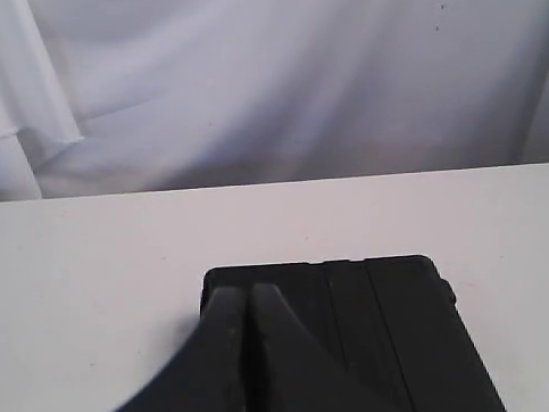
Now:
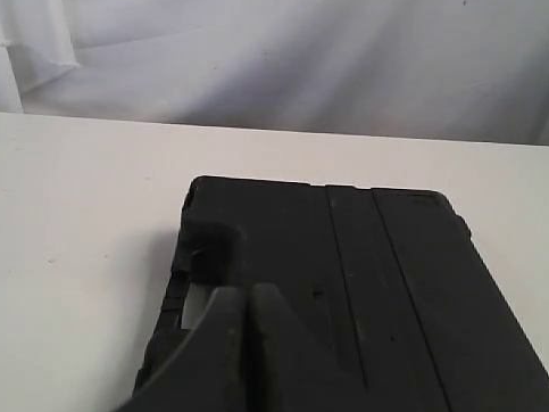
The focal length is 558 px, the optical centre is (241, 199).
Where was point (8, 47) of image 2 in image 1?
[17, 133]
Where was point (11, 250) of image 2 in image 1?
[54, 357]
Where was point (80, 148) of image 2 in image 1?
[97, 232]
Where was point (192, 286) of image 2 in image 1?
hidden
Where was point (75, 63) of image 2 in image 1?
[79, 137]
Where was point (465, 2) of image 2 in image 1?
[437, 30]
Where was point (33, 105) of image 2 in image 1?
[46, 176]
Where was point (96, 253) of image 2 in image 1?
[127, 349]
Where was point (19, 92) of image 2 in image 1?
[33, 170]
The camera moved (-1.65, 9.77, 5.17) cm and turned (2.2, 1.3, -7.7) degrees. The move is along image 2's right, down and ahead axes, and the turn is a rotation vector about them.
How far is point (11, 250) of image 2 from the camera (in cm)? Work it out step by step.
Match in image 1: (54, 357)
Lens distortion: small
With the camera's turn undone = (54, 357) rotated by (-2.2, -1.3, 7.7) degrees = (16, 354)
Disparity in y = 354 - 250 = 104 px
Pixels from centre = 354 - 199 = 155 px
Depth = (focal length * move down - pixels from centre * move ahead) / disparity = (558 * 9.77 - 155 * 5.17) / 104 = (5451.66 - 801.35) / 104 = 4650.31 / 104 = 44.7 cm
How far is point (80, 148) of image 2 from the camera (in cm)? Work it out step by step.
Match in image 1: (97, 232)
Lens distortion: small
With the camera's turn undone = (97, 232) rotated by (-2.2, -1.3, 7.7) degrees = (78, 233)
Disparity in y = 233 - 148 = 85 px
Pixels from centre = 233 - 199 = 34 px
Depth = (focal length * move down - pixels from centre * move ahead) / disparity = (558 * 9.77 - 34 * 5.17) / 85 = (5451.66 - 175.78) / 85 = 5275.88 / 85 = 62.1 cm
